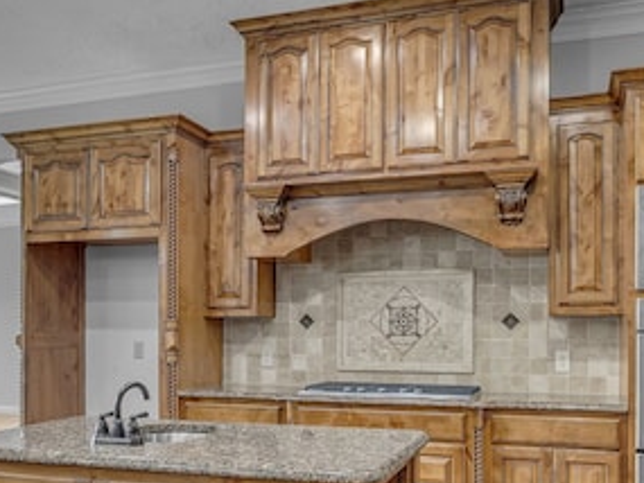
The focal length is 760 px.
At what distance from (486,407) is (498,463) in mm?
281

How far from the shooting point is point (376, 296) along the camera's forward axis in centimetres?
446

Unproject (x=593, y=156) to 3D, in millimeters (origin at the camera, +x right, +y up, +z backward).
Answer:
(1323, 400, -3858)

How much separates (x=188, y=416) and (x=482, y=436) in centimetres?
162

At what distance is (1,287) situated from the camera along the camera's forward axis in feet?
32.4

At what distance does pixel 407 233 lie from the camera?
14.6ft

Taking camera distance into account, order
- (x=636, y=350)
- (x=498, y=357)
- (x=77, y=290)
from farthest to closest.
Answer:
(x=77, y=290) → (x=498, y=357) → (x=636, y=350)

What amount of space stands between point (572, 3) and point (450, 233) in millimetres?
1296

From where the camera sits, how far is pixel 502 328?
421 centimetres

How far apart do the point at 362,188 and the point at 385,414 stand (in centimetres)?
117

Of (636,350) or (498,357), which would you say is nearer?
(636,350)

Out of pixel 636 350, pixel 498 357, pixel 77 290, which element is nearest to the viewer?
pixel 636 350

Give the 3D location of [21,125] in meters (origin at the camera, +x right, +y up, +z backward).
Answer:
(-2.09, 0.79, -5.34)

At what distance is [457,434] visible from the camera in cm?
366

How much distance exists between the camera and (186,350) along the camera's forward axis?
4.28 meters

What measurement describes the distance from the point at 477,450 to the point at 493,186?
1.30 meters

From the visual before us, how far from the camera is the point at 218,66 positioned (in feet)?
15.9

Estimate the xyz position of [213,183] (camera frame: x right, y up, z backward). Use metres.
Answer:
(-0.65, 0.33, -4.56)

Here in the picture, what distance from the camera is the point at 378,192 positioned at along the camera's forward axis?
161 inches

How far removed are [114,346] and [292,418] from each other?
1.68 metres

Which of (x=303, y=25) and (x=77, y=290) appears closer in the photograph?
(x=303, y=25)

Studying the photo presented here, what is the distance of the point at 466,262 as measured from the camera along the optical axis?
431cm

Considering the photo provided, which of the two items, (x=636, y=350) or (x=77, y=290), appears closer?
(x=636, y=350)
